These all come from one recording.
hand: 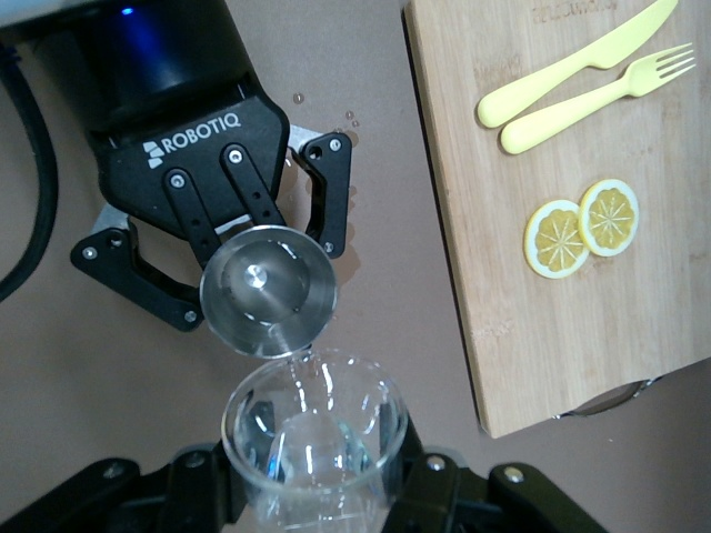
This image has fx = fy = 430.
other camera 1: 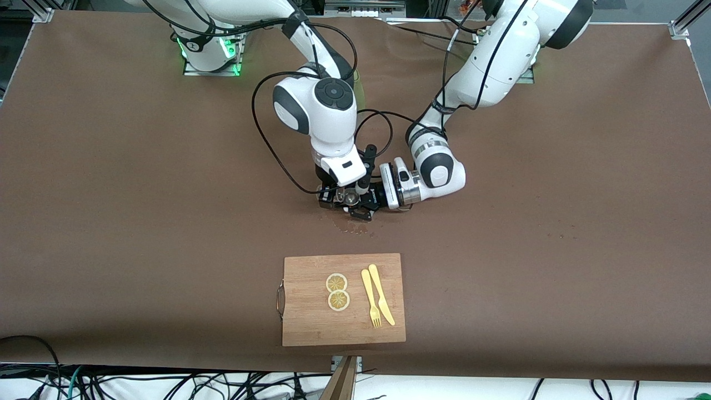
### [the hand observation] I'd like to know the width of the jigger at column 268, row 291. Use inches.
1.8 inches, roughly.

